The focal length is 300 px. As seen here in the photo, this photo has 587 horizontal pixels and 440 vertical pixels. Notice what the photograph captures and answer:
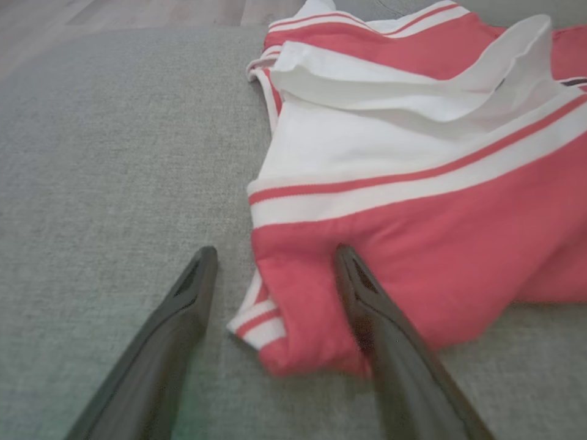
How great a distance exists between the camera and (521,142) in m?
0.118

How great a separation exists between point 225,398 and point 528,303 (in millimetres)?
97

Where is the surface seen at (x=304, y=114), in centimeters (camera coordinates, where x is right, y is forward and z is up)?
(0.5, 13.8, 4.8)

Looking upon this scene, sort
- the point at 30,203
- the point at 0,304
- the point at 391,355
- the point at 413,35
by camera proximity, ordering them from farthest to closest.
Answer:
1. the point at 413,35
2. the point at 30,203
3. the point at 0,304
4. the point at 391,355

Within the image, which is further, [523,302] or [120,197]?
[120,197]

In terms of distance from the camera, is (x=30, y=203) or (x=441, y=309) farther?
(x=30, y=203)

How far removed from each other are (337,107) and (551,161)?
86mm

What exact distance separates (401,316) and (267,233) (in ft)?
0.151

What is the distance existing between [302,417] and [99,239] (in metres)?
0.091

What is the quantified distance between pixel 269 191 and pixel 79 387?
0.265 feet

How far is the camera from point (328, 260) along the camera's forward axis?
3.96 inches

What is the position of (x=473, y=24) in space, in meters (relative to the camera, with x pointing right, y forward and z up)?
(0.132, 0.225, 0.144)

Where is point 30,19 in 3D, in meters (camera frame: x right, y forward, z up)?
(-1.121, 1.182, 0.860)

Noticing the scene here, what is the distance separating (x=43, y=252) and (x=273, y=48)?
15.2 cm

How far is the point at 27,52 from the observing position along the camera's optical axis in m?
0.984

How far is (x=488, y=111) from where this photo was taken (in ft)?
0.414

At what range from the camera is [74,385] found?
0.075 metres

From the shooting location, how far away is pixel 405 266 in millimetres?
97

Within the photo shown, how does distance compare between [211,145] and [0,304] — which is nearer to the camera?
[0,304]

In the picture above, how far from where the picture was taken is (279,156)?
4.73 inches

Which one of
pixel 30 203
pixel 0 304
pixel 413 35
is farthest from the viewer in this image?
pixel 413 35

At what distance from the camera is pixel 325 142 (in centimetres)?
12.4

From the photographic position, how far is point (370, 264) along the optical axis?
3.86 inches
